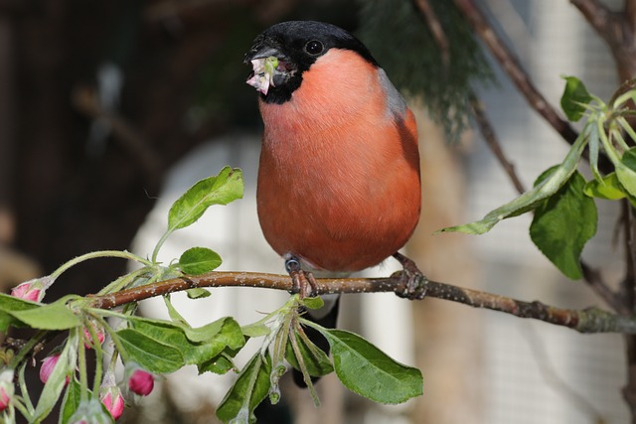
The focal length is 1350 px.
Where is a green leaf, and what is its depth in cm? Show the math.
Pixel: (528, 196)
Edge pixels: (441, 231), (586, 142)
Apparent span = sqrt((586 - 441)^2 + (231 - 142)^2) = 170 px
Physical span: about 6.6 cm
Distance = focal length * physical span / apparent span = 1350 * 6.6 / 170 = 52.4 cm
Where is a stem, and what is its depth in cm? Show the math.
Pixel: (97, 255)
Edge pixels: (53, 271), (151, 262)
Apparent span = sqrt((151 - 53)^2 + (271 - 262)^2) = 98 px
Physical span: about 3.6 cm
Distance = focal length * physical span / apparent span = 1350 * 3.6 / 98 = 49.6 cm
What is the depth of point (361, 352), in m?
0.516
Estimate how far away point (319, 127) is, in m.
0.610
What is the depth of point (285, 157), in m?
0.619
